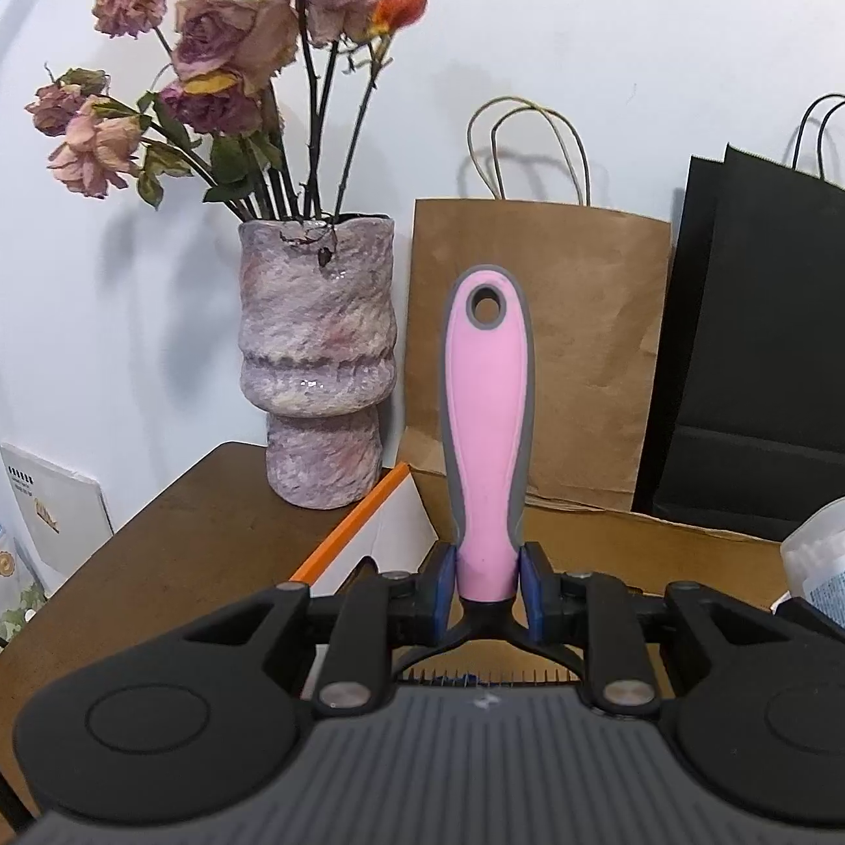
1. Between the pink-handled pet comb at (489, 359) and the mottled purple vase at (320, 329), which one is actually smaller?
the pink-handled pet comb
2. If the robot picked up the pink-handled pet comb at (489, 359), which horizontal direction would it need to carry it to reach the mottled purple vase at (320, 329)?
left
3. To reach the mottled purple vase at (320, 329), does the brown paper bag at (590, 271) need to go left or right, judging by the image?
left
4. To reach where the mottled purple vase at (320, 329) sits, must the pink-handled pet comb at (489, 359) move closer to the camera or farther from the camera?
farther
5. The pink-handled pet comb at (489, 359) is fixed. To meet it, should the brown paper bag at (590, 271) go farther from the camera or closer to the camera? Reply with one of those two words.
closer
